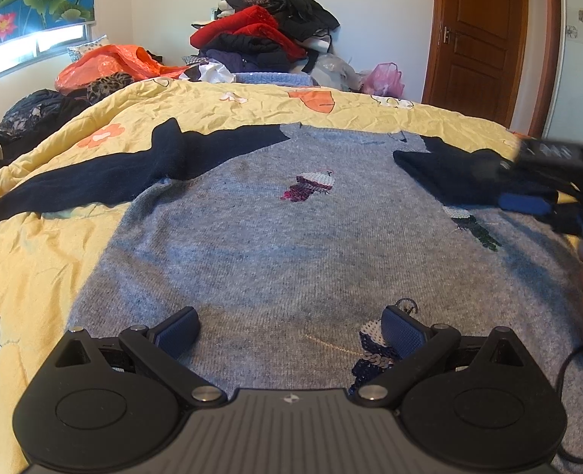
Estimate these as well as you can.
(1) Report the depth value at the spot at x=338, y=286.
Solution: That's 16.4 cm.
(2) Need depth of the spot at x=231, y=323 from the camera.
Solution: The spot at x=231, y=323 sits about 14.0 cm away.
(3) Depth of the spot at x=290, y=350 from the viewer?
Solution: Close to 13.0 cm.
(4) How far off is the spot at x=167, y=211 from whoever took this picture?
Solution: 20.6 cm, roughly.
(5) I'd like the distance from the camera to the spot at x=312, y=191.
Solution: 24.7 cm, roughly.
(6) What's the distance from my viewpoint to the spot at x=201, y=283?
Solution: It's about 16.1 cm away.
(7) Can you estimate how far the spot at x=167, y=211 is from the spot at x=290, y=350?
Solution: Just about 14.4 cm.
